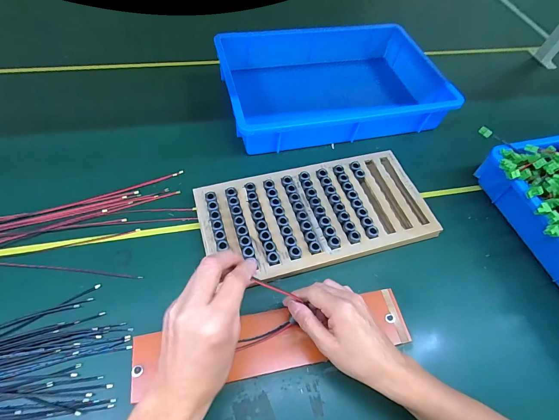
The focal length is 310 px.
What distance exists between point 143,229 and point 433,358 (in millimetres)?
445

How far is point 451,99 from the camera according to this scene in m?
0.58

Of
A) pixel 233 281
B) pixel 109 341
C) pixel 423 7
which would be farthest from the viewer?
pixel 423 7

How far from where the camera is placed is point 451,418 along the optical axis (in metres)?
0.31

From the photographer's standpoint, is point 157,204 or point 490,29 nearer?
point 157,204

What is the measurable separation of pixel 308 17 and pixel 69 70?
849mm

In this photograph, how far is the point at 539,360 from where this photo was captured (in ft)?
1.36

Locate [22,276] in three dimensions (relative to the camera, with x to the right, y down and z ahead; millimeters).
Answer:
(-342, 88, 410)

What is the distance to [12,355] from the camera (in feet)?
1.19

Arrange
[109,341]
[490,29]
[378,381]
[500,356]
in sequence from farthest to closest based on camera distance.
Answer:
[490,29]
[500,356]
[109,341]
[378,381]

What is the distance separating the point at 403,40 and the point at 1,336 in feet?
2.81

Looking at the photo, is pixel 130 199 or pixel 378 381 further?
pixel 130 199

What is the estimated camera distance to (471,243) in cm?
49.1

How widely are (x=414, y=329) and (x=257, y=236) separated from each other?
0.819 ft

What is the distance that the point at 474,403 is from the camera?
32.3 centimetres

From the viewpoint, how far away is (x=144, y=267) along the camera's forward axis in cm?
43.4

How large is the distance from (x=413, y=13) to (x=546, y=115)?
61.1cm

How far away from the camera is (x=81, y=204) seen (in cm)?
48.6

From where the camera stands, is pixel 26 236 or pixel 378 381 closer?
pixel 378 381

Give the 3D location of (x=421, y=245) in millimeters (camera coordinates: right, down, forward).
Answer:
(224, 57, 487)

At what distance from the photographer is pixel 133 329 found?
1.290ft

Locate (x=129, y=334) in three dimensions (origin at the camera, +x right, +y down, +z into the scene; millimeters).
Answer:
(-189, 157, 390)

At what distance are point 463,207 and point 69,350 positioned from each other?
0.62m
